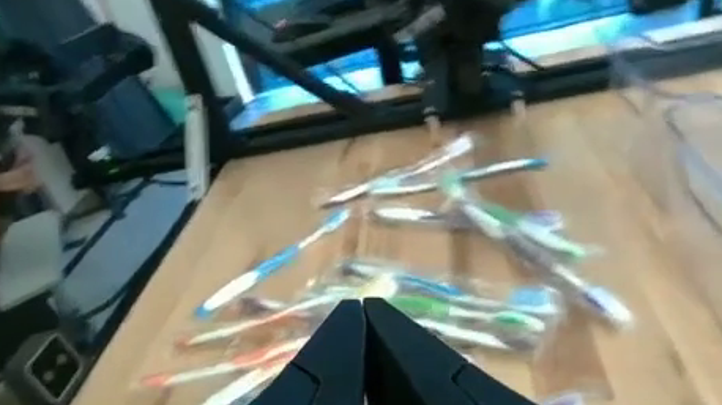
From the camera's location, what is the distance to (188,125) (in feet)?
2.27

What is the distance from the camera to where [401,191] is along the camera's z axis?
55.0cm

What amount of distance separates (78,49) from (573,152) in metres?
0.72

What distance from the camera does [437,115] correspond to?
0.68 meters

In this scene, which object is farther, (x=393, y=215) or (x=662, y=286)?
(x=393, y=215)

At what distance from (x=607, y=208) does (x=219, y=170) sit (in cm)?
49.8

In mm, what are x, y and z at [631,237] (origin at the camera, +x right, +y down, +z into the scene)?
(211, 28, 416)

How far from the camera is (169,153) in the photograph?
31.31 inches

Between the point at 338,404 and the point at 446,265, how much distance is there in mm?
382

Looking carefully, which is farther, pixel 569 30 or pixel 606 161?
pixel 569 30

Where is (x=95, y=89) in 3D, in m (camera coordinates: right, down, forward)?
(-0.411, -0.176, 0.766)

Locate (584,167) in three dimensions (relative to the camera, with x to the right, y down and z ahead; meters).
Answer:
(0.216, -0.033, 0.518)

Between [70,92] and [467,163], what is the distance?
22.49 inches

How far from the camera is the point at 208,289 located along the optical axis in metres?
0.48

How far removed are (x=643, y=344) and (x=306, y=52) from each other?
0.82 metres

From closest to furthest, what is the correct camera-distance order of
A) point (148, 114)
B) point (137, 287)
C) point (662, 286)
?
point (662, 286) < point (137, 287) < point (148, 114)

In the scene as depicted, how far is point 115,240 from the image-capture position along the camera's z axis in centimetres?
61.5

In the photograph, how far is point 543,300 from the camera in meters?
0.37

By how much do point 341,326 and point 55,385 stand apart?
0.40 m

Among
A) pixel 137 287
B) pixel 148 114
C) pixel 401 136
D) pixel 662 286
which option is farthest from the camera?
pixel 148 114

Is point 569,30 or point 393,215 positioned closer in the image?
point 393,215

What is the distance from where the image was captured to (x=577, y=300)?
36.8cm

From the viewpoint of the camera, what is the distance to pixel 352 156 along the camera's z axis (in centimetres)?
66.4
